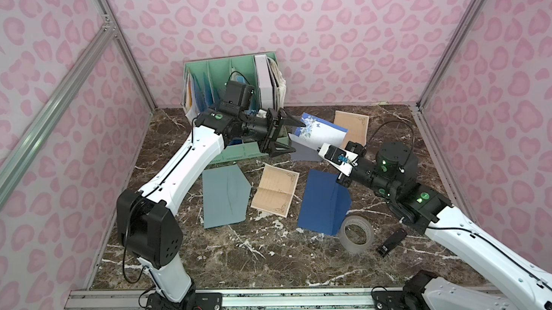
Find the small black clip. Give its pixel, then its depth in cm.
(392, 243), 83.0 cm
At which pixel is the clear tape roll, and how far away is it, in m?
(355, 234), 0.879 m
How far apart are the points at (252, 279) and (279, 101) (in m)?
0.550
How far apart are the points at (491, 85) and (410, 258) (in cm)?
60.0
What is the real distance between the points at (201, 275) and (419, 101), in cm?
110.9
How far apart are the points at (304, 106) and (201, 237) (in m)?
0.673
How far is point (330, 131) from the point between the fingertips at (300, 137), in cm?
8.2
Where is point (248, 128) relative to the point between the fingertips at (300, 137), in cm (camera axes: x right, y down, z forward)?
-13.0, -2.5, -6.0
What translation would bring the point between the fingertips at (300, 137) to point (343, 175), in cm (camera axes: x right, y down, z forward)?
8.4, 7.9, -11.6
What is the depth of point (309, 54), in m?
1.091
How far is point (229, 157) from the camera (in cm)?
103.8
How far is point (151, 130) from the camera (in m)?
1.158
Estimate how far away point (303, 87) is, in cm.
121.0
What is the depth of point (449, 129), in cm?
111.2
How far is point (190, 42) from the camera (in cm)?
104.2
